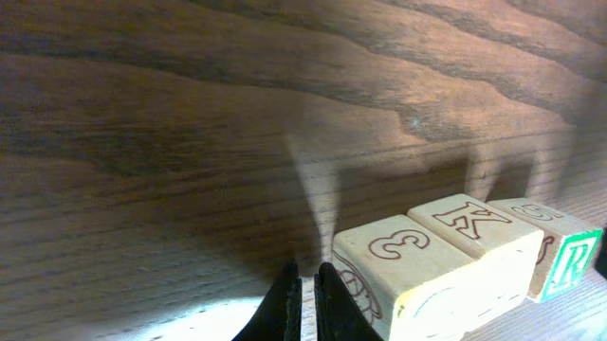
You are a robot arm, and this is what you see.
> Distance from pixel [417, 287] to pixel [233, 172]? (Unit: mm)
54 millimeters
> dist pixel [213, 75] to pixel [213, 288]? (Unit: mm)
57 millimeters
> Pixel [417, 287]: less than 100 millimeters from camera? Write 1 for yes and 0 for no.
1
